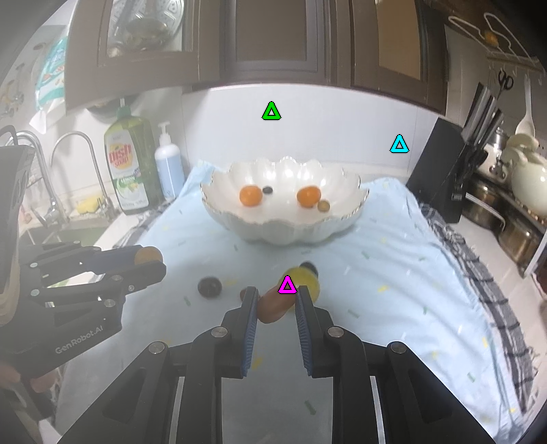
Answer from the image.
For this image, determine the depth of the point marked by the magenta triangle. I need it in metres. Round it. Approx. 0.12 meters.
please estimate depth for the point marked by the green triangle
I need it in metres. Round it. Approx. 0.41 meters.
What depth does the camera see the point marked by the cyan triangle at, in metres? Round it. Approx. 0.45 meters.
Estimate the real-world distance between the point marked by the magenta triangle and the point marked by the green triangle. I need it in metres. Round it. Approx. 0.42 meters.
